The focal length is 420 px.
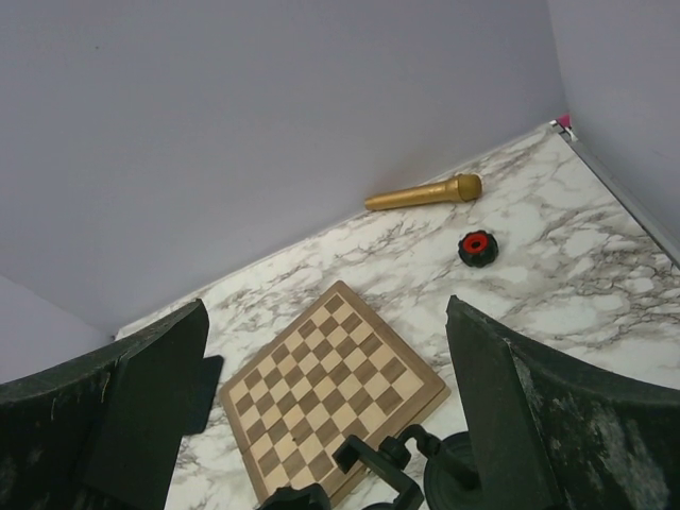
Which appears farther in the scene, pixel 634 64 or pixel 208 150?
pixel 208 150

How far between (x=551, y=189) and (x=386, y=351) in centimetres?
37.1

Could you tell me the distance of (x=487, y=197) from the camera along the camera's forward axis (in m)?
0.725

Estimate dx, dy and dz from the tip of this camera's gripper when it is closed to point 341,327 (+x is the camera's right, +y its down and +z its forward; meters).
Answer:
(0.004, 0.093, 0.522)

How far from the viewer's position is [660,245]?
52.6cm

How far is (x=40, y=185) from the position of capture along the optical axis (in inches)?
30.75

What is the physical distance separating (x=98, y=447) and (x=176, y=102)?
0.717 meters

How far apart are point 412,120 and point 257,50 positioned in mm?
290

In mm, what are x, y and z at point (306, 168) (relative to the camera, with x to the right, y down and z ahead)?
(-70, -171, 805)

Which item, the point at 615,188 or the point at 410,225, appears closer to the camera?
the point at 615,188

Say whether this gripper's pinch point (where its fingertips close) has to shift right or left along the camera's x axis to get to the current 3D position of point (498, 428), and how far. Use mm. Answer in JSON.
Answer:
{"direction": "right", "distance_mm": 43}

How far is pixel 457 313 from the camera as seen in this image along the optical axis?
13.5cm

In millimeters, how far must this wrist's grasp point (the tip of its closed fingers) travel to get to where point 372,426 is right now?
440

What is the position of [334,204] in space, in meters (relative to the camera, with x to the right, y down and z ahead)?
(-0.018, -0.110, 0.869)

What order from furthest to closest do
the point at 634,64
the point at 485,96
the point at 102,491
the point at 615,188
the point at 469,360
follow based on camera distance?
the point at 485,96 → the point at 615,188 → the point at 634,64 → the point at 469,360 → the point at 102,491

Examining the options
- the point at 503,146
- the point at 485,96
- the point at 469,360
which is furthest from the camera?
the point at 503,146

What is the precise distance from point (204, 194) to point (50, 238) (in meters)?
0.354

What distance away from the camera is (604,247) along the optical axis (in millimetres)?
561

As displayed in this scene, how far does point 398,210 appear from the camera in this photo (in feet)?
2.686

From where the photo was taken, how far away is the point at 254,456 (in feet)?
1.963

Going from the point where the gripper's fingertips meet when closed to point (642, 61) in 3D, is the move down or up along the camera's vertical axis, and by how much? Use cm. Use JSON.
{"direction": "up", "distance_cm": 24.7}

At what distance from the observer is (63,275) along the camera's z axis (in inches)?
37.22

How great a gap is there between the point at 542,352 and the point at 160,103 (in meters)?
0.748

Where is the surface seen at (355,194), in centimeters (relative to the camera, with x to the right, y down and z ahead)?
(2.6, -12.8, 85.5)

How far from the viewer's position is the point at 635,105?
53.0 centimetres

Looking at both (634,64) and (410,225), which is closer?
(634,64)

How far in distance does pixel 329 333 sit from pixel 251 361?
0.516 feet
